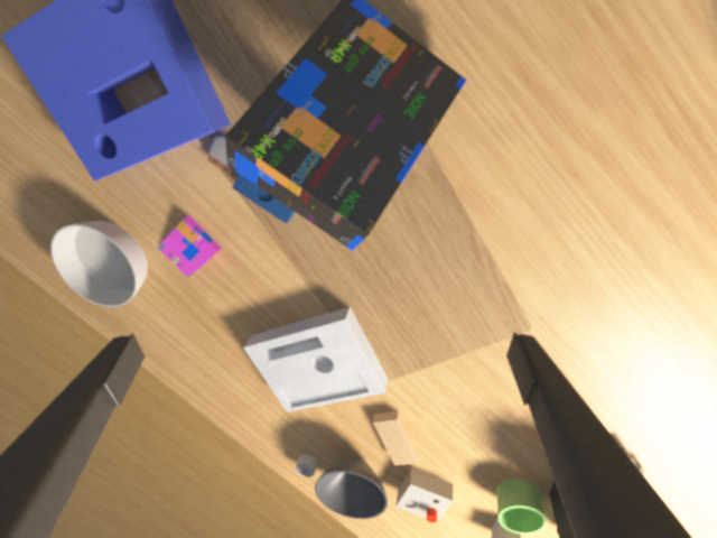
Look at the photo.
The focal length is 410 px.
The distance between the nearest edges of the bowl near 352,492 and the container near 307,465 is 25 mm.
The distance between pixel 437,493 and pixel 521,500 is 121 mm.
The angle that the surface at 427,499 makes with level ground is 2°.
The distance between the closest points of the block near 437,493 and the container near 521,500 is 64 mm.
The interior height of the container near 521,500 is 40 mm.
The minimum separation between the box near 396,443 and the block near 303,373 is 59 mm.
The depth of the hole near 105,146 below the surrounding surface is 26 mm.
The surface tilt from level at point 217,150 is 2°.
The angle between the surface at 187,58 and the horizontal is 90°.
